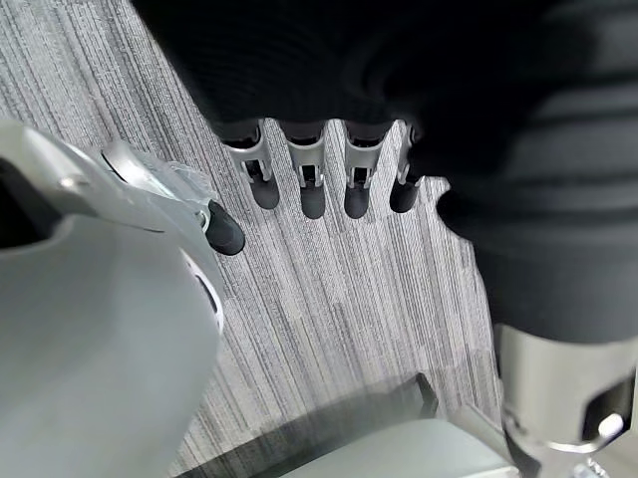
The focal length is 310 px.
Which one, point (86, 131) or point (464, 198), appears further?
point (86, 131)

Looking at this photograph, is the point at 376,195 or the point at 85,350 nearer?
the point at 85,350

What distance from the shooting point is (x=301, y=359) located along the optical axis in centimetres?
64.1

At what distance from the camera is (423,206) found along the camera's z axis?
626 millimetres

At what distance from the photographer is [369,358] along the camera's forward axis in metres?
0.68

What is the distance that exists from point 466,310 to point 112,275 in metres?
0.73

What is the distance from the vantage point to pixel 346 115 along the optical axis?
0.08 metres

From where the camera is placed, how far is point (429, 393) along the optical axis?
730mm

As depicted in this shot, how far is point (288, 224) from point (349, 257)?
13.7 centimetres

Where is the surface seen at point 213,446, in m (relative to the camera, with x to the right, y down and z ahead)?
(-0.229, 0.388, 0.639)

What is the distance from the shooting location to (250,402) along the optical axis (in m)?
0.64

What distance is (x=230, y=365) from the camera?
0.61 meters

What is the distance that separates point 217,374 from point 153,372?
552mm

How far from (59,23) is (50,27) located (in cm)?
1.3

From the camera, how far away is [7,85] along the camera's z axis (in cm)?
42.5

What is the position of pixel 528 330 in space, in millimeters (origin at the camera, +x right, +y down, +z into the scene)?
(41, 15, 63)

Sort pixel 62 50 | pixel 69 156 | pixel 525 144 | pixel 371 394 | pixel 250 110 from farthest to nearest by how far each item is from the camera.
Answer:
1. pixel 371 394
2. pixel 62 50
3. pixel 69 156
4. pixel 250 110
5. pixel 525 144

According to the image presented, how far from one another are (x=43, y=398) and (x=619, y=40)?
0.13 meters

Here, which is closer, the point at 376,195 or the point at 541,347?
the point at 541,347

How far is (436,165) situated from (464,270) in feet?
2.25

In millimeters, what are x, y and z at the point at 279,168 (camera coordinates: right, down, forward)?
(-81, -154, 545)

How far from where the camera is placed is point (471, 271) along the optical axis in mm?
692

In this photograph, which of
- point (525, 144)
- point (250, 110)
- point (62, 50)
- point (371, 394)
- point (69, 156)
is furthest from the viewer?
point (371, 394)
